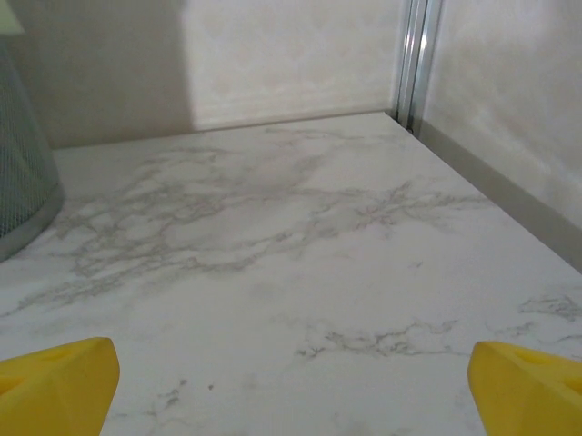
- Determine whether the point at (264,203) is positioned at a distance of less than 500 mm from the camera.
- yes
- How much deeper does the point at (85,85) sit in the image than the point at (536,365)?
- 337 mm.
- Give me the range from the camera to the point at (563,292).
- It's about 232 mm away.
- From the camera's viewpoint, is the point at (32,413) closer in than the point at (134,54)?
- yes
- Determine whether the point at (462,78) is located at a distance greater than 260 mm from the camera.
- yes
